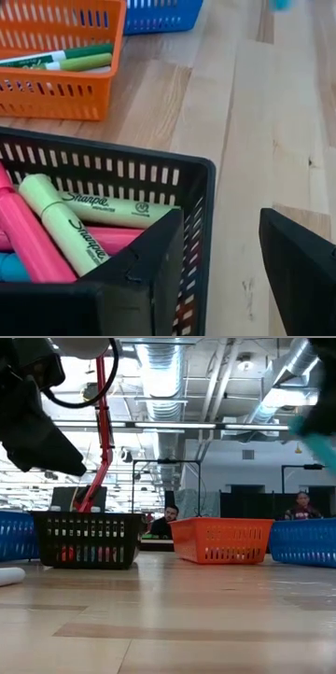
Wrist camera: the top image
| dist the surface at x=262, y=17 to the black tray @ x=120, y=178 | 32.7 cm |
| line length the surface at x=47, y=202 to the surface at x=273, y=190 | 16.2 cm |
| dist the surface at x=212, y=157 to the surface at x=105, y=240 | 11.0 cm |
